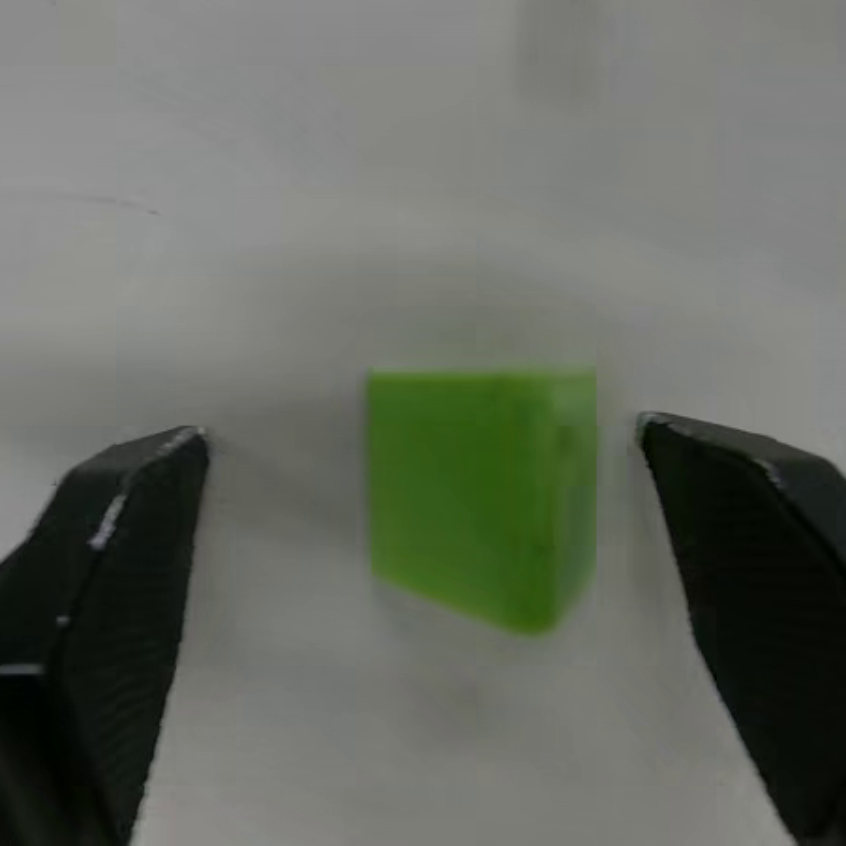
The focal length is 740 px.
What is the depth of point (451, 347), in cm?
9.9
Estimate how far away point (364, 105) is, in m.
0.097
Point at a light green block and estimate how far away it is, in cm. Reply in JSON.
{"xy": [483, 462], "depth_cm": 8.5}
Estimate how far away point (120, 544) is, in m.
0.069
